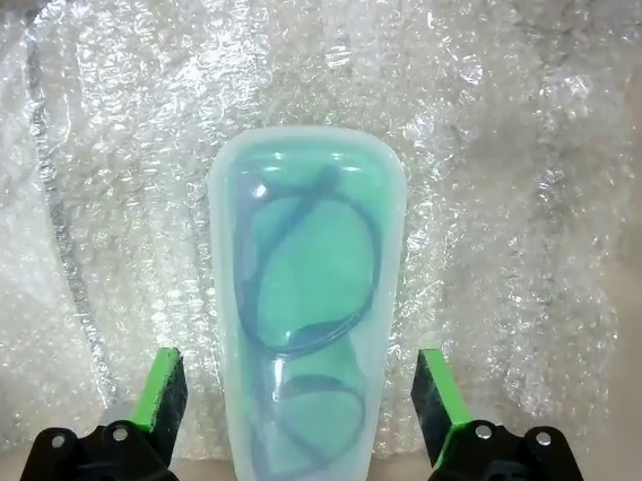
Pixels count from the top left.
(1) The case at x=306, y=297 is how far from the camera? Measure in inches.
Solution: Roughly 5.3 inches from the viewpoint.
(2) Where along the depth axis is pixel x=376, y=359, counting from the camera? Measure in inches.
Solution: About 6.0 inches.
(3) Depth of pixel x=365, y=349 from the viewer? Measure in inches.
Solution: 5.8 inches, roughly.
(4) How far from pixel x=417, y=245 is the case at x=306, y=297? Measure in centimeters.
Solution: 4.5 centimeters or so.
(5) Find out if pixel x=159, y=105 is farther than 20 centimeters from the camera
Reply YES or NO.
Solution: NO
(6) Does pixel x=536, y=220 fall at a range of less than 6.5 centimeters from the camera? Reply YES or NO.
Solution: NO
